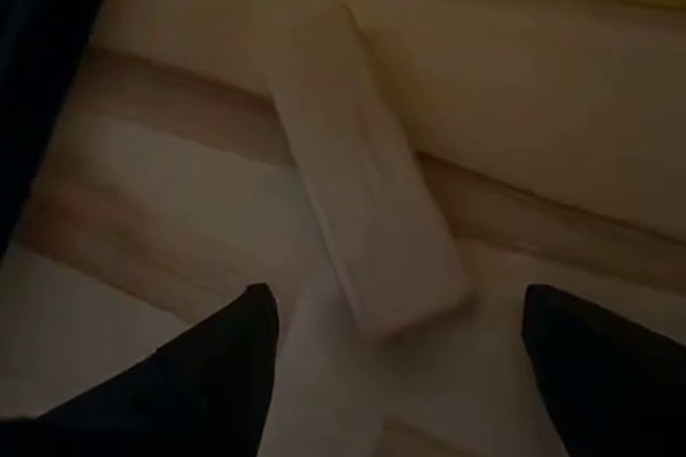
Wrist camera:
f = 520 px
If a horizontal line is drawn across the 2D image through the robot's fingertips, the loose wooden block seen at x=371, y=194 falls above it.
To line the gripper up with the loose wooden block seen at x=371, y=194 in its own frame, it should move 0.8 centimeters left and 2.1 centimeters up.
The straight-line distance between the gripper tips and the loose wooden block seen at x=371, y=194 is 2.5 centimeters.
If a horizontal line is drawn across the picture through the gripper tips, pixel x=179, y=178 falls above it.
